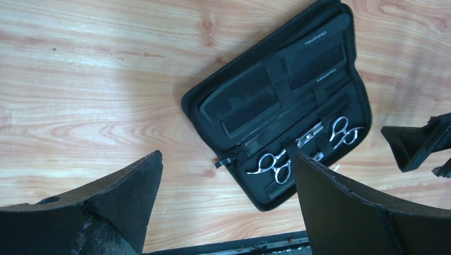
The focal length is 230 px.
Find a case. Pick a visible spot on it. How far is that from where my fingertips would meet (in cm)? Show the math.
Where the fingertips would meet: pixel (227, 156), depth ≈ 14.9 cm
Case: pixel (289, 87), depth ≈ 27.9 cm
Forward = object depth - fingertip depth = 27.9 - 14.9 = 13.0 cm
Right of the fingertips ≈ 7.3 cm
Down from the fingertips ≈ -6.9 cm
Total distance = sqrt(forward^2 + right^2 + down^2) = sqrt(13.0^2 + 7.3^2 + (-6.9)^2) = 16.4 cm
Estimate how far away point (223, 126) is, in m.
0.27
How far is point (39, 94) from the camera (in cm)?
21.0
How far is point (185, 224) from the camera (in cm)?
30.9
